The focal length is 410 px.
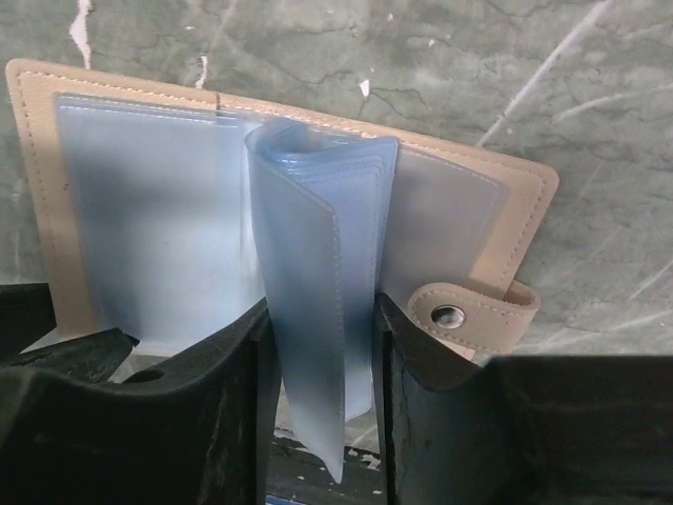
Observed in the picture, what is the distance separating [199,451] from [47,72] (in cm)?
12.7

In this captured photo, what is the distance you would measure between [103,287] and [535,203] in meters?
0.16

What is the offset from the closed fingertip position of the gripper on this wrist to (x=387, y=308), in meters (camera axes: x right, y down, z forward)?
(0.016, 0.001, -0.027)

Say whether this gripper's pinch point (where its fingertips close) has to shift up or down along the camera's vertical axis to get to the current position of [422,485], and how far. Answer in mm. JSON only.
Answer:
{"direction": "down", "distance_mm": 22}

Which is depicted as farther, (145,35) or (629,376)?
(145,35)

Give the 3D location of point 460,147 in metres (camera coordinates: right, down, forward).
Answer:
(0.034, -0.030, 0.123)

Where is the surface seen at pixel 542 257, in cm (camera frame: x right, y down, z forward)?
(6.6, 0.3, 13.7)

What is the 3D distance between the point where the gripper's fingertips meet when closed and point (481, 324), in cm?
5.5

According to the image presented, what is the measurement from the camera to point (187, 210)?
0.14m

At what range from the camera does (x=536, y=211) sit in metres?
0.13

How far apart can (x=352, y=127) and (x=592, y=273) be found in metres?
0.09

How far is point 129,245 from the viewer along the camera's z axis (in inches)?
5.95

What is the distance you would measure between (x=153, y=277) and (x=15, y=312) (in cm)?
4.4

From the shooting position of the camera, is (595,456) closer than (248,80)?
Yes

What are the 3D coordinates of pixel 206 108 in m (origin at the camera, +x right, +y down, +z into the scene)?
(-0.042, -0.043, 0.124)

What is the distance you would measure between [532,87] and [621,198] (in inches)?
1.78

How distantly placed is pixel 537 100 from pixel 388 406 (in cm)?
9.0

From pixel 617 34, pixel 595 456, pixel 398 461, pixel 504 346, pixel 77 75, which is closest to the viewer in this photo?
pixel 595 456

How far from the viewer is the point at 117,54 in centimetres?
12.1

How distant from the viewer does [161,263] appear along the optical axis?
0.15 meters

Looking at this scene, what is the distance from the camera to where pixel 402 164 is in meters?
0.13

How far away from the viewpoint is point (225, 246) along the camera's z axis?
0.480 feet

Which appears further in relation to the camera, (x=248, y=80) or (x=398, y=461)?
(x=248, y=80)

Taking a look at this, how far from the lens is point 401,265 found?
5.69 inches

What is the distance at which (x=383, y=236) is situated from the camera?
134 mm

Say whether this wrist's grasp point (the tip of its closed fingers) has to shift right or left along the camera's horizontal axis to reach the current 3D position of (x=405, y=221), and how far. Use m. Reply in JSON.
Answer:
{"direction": "right", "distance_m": 0.023}

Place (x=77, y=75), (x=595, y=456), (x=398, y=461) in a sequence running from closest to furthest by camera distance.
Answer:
(x=595, y=456) < (x=398, y=461) < (x=77, y=75)
